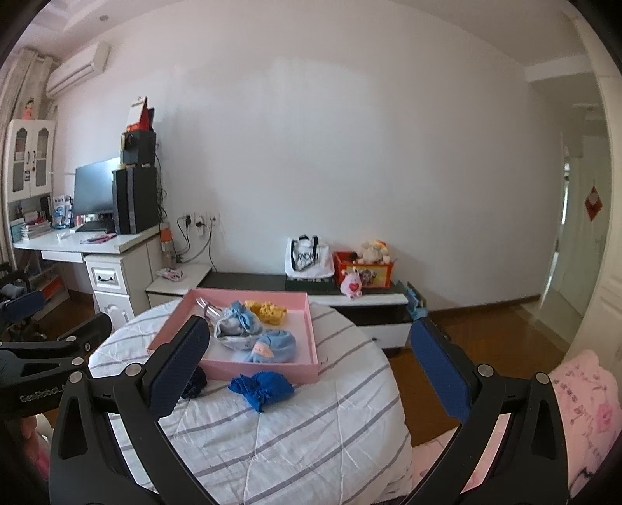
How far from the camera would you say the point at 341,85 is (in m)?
1.241

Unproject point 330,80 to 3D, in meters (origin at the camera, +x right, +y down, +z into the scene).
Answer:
(0.133, -1.062, 1.227)

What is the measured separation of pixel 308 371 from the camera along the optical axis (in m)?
0.324

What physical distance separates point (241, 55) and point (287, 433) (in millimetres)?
1780

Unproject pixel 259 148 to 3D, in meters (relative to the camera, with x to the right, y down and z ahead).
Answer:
(-0.294, -0.603, 1.305)

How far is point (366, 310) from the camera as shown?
1264 mm

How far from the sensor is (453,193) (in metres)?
1.480

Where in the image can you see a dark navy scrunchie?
[195, 383]

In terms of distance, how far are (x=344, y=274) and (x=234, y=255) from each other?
0.687 metres

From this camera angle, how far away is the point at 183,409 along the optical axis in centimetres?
24.8

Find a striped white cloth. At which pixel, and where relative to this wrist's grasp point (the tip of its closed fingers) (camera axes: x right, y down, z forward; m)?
(292,435), offset (-0.022, 0.198, 0.106)

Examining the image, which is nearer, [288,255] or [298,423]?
[298,423]

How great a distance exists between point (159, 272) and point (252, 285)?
0.576m

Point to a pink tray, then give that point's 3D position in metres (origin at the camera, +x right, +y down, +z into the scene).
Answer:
(272, 369), at (-0.053, 0.175, 0.318)

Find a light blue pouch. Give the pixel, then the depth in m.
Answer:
(237, 323), 0.386 m

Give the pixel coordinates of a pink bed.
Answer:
(583,408)

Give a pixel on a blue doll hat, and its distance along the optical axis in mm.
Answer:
(272,346), 369 mm

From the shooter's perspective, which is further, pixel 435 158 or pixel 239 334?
pixel 435 158

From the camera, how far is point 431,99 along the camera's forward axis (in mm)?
1294

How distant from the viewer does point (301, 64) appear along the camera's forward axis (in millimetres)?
1181

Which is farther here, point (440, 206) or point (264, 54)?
point (440, 206)

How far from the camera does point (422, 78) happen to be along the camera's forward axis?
49.06 inches

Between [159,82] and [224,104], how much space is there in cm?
58.3
